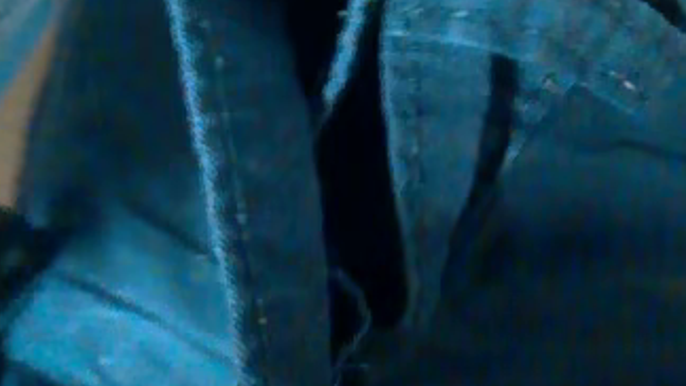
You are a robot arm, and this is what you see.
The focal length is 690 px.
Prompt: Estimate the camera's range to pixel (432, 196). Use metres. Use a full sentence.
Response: Looking through the camera, pixel (432, 196) is about 0.206 m away.

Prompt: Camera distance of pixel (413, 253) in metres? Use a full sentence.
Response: The distance from the camera to pixel (413, 253) is 0.208 m.

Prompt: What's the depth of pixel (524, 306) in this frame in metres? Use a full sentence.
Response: Pixel (524, 306) lies at roughly 0.211 m from the camera.

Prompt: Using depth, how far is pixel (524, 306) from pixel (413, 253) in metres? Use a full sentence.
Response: The Euclidean distance from pixel (524, 306) to pixel (413, 253) measures 0.037 m.

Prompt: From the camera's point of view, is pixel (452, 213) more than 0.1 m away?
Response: yep

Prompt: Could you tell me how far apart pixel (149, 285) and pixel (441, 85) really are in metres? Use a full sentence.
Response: A string stretched from pixel (149, 285) to pixel (441, 85) would measure 0.114 m.

